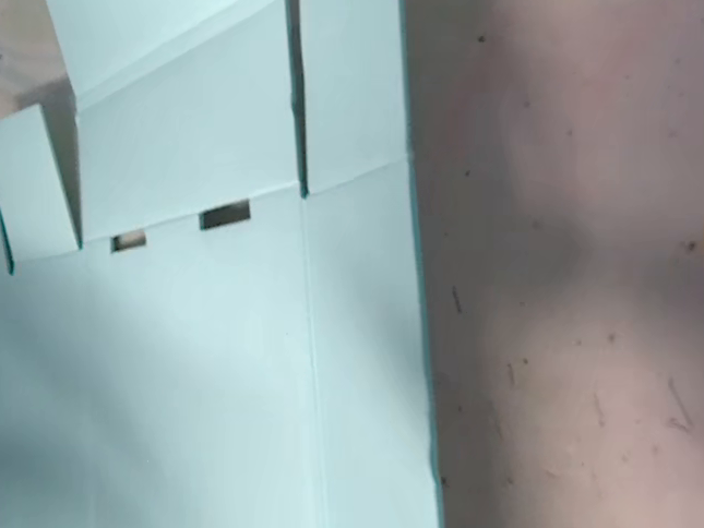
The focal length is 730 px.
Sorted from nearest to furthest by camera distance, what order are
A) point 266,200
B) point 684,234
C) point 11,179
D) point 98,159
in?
point 684,234 → point 266,200 → point 98,159 → point 11,179

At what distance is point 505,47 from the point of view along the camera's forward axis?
14.9 cm

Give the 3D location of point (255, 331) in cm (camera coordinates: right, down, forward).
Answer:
(-2.4, 1.5, 17.8)

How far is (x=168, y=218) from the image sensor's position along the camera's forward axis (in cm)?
19.7

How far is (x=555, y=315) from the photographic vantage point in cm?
14.3

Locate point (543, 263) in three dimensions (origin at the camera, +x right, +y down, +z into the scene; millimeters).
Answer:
(35, 0, 145)

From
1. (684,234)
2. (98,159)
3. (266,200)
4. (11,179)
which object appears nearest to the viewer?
(684,234)

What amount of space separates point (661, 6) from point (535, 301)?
0.053 metres

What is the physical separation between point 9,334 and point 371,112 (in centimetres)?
17.1

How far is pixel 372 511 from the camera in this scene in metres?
0.156

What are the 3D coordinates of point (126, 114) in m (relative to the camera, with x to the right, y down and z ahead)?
(-0.067, -0.041, 0.209)

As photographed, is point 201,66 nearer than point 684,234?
No

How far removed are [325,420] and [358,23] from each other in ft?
0.263

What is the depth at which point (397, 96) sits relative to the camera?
0.146m

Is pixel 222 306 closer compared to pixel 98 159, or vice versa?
pixel 222 306

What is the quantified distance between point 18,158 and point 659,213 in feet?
0.652

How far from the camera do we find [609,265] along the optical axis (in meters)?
0.138

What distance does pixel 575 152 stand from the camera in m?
0.141

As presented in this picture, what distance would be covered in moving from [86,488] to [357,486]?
4.27 inches

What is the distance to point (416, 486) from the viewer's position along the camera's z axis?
14.8cm

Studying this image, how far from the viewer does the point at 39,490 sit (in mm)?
241

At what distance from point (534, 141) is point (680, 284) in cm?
3.5

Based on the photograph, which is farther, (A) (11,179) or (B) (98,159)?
(A) (11,179)
